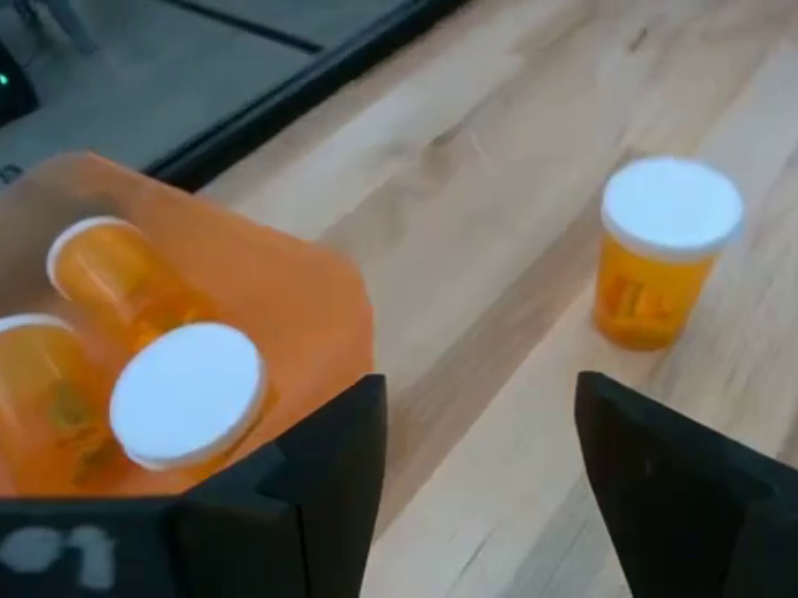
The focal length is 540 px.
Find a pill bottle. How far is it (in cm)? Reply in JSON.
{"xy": [672, 210], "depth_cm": 18.1}
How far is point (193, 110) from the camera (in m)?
2.119
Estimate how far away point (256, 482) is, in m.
0.064
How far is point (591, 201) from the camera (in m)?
0.284
